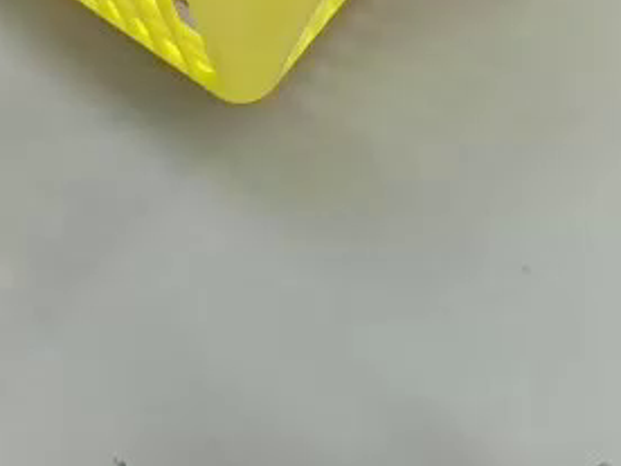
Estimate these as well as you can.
Please tell me the depth of the spot at x=1, y=1 as seen from the camera. Give it in centimetres. Digits only. 27
Work out how far the spot at x=237, y=115 is from the camera's viewpoint. Give it in centimetres. Digits only. 26
Tell me the distance between the camera and the spot at x=365, y=68. Give it in centimetres. Digits only. 27
In this picture, how far from the camera is the spot at x=91, y=311 (centimetres)? Digits only. 25
what is distance between the spot at x=563, y=214 and the spot at x=365, y=68
Give it in centimetres. Digits only. 8
What's the distance to the spot at x=563, y=214 from the camera position (centimetres)? Digits only. 27
